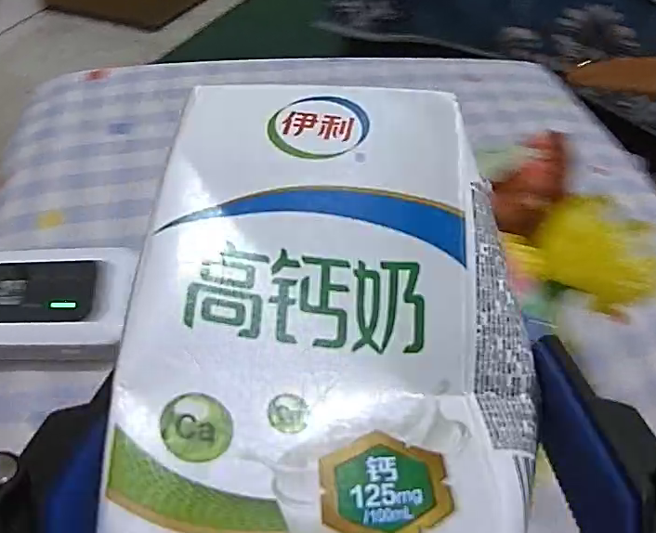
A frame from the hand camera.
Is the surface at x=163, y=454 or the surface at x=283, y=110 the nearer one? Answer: the surface at x=163, y=454
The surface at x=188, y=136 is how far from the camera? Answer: 11.5 centimetres
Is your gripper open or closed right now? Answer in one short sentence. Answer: My gripper is open, with its jaws apart on either side of the carton.
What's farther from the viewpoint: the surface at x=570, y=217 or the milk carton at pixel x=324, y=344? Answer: the surface at x=570, y=217
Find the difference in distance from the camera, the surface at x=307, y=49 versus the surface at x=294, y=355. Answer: 125.5 centimetres
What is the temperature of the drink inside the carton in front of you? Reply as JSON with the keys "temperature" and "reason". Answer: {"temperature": null, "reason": "A photo can't show how warm or cold the drink is."}
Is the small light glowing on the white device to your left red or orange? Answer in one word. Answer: Green
